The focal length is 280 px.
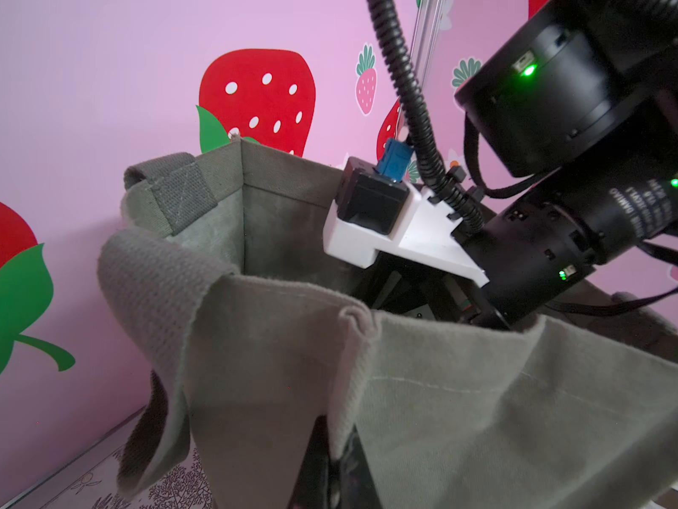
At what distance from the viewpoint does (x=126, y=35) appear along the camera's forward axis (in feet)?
0.710

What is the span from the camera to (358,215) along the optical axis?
0.121m

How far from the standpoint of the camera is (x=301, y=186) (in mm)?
201

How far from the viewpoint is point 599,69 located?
0.101 meters

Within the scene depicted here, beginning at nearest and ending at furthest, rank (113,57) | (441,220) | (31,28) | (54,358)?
1. (441,220)
2. (31,28)
3. (113,57)
4. (54,358)

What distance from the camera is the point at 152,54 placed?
0.765 feet

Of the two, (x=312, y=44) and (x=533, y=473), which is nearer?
(x=533, y=473)

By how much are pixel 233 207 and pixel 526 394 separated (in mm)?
182

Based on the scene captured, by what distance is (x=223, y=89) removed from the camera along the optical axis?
29.2 cm

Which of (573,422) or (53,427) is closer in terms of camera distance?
(573,422)

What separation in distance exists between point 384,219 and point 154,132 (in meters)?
0.239

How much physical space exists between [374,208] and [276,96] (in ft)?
0.962

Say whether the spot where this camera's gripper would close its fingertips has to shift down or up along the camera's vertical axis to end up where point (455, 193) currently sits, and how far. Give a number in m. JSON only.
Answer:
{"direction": "up", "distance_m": 0.080}

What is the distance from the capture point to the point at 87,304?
253mm

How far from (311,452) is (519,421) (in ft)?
0.282

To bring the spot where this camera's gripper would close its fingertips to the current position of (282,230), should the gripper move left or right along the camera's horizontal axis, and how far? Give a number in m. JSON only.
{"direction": "left", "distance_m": 0.042}

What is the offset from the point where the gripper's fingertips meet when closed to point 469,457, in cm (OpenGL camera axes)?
(5.3, -2.5, -2.1)

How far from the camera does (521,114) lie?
11.4cm

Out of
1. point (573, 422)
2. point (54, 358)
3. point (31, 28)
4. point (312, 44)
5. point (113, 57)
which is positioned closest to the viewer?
point (573, 422)

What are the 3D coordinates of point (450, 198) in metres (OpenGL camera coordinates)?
(0.052, 0.024, -0.135)

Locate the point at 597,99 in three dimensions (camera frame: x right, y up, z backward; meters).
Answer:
(0.093, 0.052, -0.104)

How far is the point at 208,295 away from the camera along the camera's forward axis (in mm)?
77

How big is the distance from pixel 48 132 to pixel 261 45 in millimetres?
208

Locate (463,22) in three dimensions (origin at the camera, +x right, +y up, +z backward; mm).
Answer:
(232, 404, -543)

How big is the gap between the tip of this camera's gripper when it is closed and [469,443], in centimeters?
5.8

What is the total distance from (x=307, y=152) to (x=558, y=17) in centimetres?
35.7

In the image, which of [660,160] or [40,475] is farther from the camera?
[40,475]
